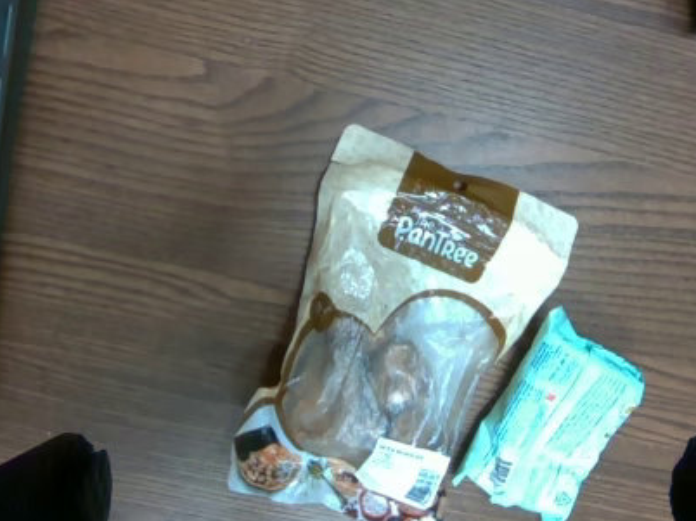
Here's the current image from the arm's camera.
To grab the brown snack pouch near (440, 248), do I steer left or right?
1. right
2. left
1
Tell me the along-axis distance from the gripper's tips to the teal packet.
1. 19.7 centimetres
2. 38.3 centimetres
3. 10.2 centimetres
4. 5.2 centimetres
1
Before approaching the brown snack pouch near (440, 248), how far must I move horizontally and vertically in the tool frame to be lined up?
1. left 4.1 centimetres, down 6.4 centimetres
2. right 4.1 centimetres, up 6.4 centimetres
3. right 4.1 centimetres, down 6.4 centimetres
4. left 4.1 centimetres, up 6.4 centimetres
3
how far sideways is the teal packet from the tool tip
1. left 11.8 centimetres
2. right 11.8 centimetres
2
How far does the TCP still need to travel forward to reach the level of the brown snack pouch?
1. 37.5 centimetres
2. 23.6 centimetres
2
